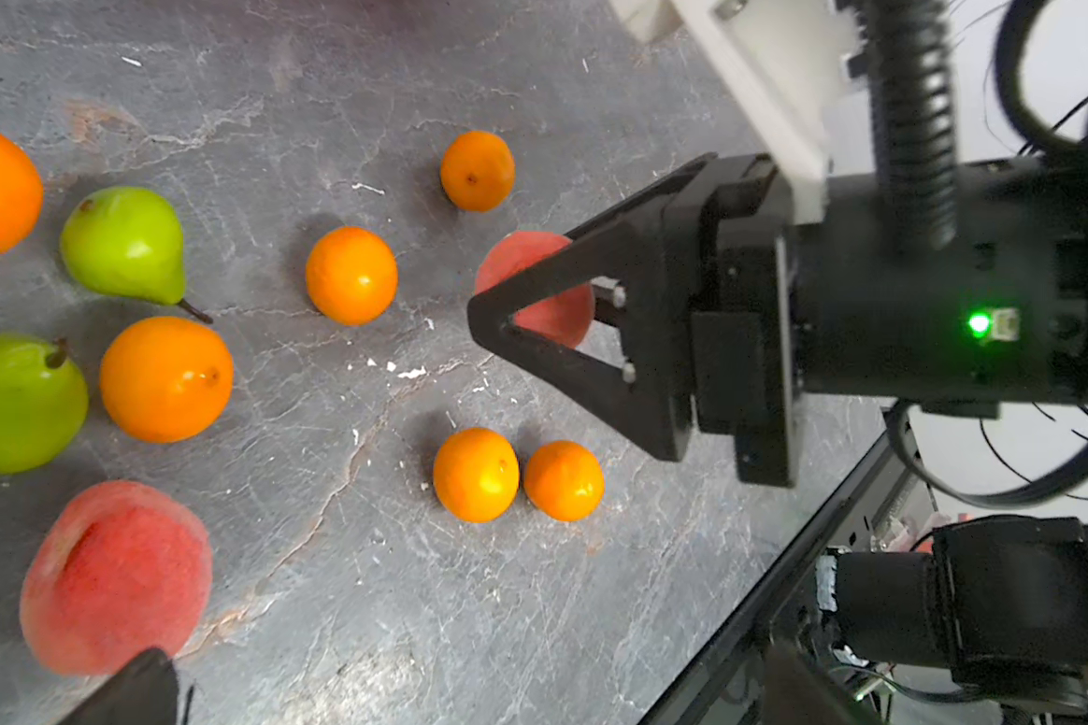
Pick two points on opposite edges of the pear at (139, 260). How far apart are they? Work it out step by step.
Physical span ≈ 2.7 cm
Endpoints: (130, 296), (157, 194)
Span in the image = sqrt((157 - 130)^2 + (296 - 194)^2) = 106 px
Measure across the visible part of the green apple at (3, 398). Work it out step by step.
Physical span ≈ 3.0 cm
Endpoints: (3, 333), (3, 473)
Span in the image = 473 - 333 = 140 px
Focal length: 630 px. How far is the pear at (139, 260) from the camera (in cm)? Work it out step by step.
Depth = focal length * physical span / span in the image = 630 * 2.7 / 106 = 16.0 cm
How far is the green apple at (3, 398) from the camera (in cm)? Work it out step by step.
Depth = focal length * physical span / span in the image = 630 * 3.0 / 140 = 13.5 cm
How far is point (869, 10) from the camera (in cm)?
10.1
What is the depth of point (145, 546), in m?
0.141
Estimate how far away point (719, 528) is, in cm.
37.1
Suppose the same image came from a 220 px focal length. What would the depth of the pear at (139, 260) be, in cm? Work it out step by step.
Depth = focal length * physical span / span in the image = 220 * 2.7 / 106 = 5.6 cm
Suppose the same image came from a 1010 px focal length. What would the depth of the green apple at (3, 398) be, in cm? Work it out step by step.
Depth = focal length * physical span / span in the image = 1010 * 3.0 / 140 = 21.6 cm
